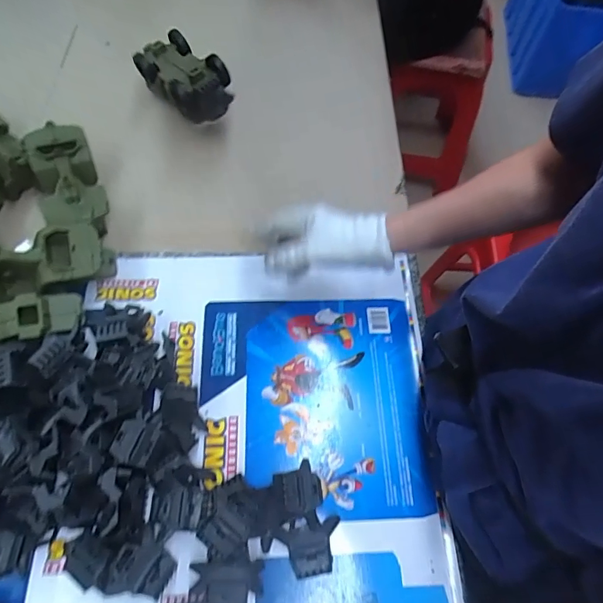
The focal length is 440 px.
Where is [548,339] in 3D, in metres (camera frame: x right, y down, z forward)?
(0.138, 0.022, 0.242)

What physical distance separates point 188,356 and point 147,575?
0.223 m

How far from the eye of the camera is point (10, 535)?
409mm

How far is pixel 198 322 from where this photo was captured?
54.4cm

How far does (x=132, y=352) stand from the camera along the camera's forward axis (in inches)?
19.01

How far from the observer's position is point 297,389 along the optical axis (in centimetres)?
51.5

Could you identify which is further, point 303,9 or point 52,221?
point 303,9

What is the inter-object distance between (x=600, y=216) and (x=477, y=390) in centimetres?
16.6

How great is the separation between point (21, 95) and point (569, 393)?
1.138 m

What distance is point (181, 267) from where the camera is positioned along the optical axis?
1.912 feet

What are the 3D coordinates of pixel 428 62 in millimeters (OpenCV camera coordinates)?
(315, -591, 1074)

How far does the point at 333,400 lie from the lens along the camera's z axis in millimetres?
510

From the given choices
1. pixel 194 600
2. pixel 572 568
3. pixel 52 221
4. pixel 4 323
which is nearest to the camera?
pixel 572 568

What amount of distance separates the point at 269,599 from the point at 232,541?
71 millimetres

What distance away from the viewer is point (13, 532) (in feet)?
1.357

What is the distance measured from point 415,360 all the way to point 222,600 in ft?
1.075

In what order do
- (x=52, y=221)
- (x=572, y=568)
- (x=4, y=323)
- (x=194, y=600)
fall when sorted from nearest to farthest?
(x=572, y=568) → (x=194, y=600) → (x=4, y=323) → (x=52, y=221)

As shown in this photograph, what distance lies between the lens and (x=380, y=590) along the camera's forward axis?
0.431 meters

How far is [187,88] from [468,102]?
96.3cm

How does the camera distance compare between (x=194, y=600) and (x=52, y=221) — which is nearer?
(x=194, y=600)

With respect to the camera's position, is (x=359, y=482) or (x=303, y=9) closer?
(x=359, y=482)

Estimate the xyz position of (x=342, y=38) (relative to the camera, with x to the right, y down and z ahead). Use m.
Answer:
(0.083, -0.524, 0.868)

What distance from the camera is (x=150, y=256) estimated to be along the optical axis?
22.94 inches
